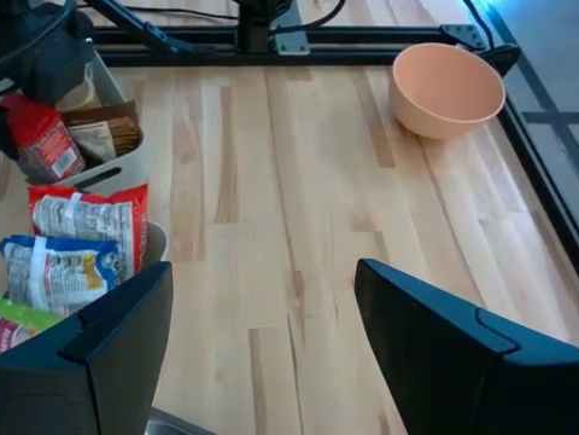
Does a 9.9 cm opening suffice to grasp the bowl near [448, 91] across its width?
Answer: No
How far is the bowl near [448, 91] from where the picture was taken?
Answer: 56.9 cm
